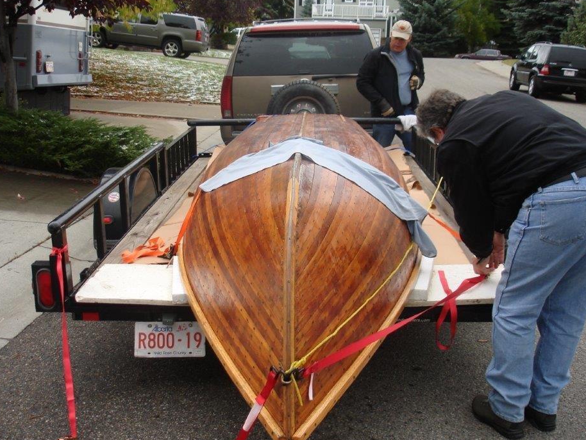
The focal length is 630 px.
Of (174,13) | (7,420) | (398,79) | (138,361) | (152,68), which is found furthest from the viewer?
(174,13)

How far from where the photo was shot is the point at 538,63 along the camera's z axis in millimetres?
21510

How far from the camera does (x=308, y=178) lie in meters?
3.30

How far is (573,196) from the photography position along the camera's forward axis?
2866 millimetres

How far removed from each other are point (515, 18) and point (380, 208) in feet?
147

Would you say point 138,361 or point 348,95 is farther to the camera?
point 348,95

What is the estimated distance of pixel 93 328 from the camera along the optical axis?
4425 millimetres

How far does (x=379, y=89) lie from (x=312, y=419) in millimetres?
4935

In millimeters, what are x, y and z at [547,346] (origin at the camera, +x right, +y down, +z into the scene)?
(1303, 645, 3244)

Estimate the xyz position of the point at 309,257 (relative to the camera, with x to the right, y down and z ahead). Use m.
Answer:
(0.08, 0.17, 2.93)

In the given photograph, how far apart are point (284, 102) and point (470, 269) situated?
325 cm

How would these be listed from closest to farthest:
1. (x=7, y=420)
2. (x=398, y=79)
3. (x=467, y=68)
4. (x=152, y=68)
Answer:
(x=7, y=420) < (x=398, y=79) < (x=152, y=68) < (x=467, y=68)

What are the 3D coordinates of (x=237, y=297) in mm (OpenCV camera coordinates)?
(-264, 368, 2990)

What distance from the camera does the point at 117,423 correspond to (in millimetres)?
3322

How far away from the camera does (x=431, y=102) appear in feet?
11.2

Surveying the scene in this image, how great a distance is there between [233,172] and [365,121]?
2.72 m

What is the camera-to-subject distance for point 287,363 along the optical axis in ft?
8.75

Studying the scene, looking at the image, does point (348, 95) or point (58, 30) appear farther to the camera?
point (58, 30)

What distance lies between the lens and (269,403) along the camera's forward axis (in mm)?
2686

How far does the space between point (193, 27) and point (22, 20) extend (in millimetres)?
19754

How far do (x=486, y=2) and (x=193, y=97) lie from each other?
5050 centimetres

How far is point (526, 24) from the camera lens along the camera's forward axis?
4319 centimetres

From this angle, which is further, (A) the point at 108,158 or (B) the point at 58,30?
(B) the point at 58,30
